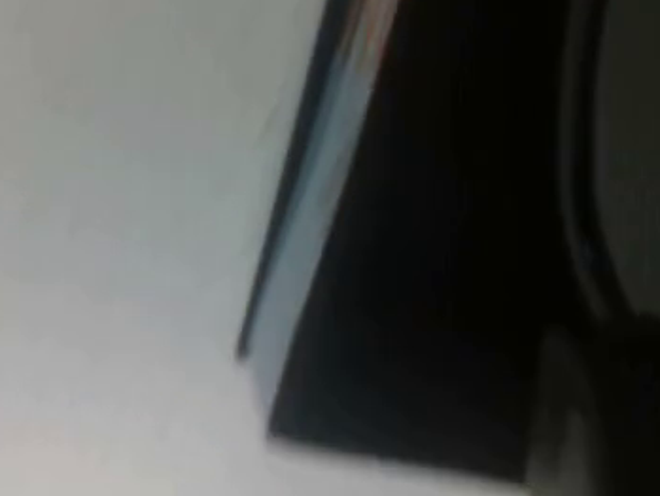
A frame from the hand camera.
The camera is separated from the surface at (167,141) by 8.3 inches.
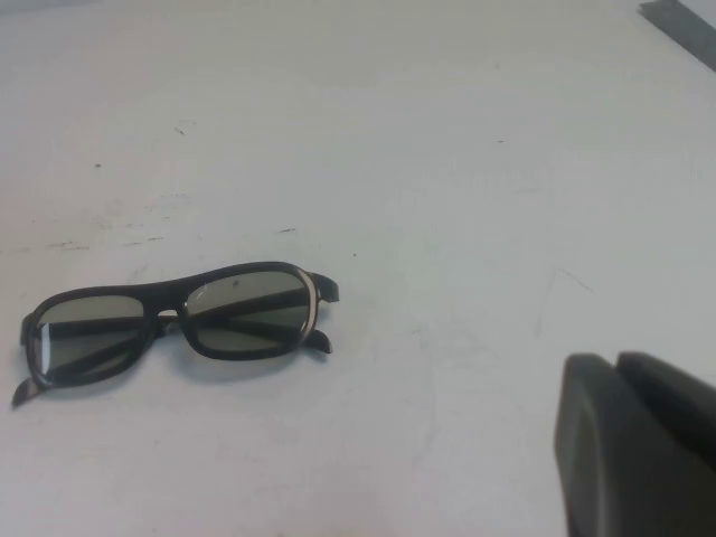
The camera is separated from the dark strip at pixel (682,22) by 21.5 inches.
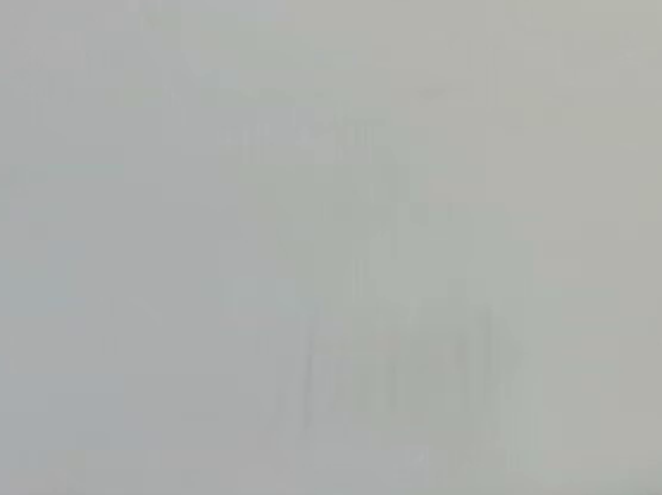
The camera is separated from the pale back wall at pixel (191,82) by 25.6 inches.
